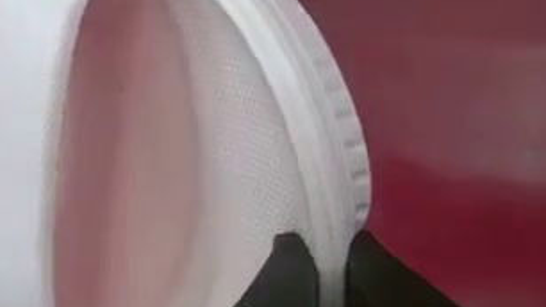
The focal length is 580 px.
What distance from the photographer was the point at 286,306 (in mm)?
74

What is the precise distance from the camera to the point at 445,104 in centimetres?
27.2

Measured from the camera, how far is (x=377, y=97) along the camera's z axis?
0.914 ft

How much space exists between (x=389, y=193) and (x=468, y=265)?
0.157 ft

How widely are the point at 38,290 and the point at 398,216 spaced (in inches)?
7.59

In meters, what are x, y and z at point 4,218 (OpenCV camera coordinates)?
(-0.052, 0.012, 0.110)

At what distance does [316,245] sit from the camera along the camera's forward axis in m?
0.096

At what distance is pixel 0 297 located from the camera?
11.4 centimetres

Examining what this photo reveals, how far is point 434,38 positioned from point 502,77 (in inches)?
1.42

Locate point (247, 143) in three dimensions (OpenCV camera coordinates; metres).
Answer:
(-0.005, -0.002, 0.108)

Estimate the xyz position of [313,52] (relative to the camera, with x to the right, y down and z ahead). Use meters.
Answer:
(0.007, -0.018, 0.103)

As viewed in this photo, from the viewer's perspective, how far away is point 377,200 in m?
0.275

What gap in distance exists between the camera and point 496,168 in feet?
0.871

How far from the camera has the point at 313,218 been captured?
96mm

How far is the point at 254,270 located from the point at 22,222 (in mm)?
45

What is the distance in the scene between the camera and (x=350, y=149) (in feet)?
0.337
